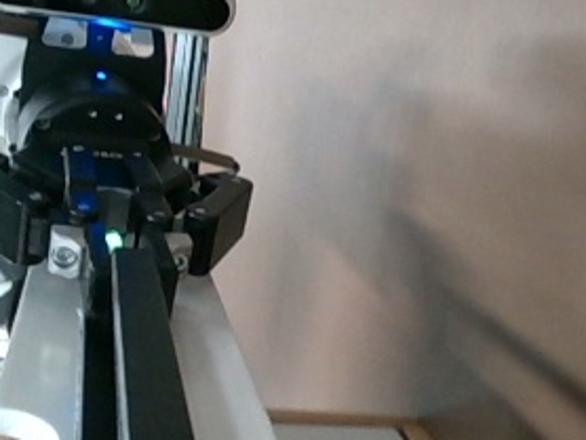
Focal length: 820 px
what depth is the bar near 142,384 at The camera is 16.6 cm from the bar near 142,384.
distance camera the surface at 281,38 77.2 cm or so.
What's the as-the-crow-flies distance from the surface at 547,156 to the surface at 129,148? ~16.1 cm
What's the camera's distance to the surface at 251,45? Roughly 90.3 cm.
How far is the bar near 142,384 to the surface at 428,272? Best guess: 27.2 cm.
I'm wondering how far the surface at 477,409 is from the surface at 281,38. Approximately 49.3 cm.
Give me the range from the camera to the surface at 129,148. About 30.8 cm.
From the camera's point of view, is the surface at 477,409 or the surface at 428,272 farther away? The surface at 428,272 is the farther one.
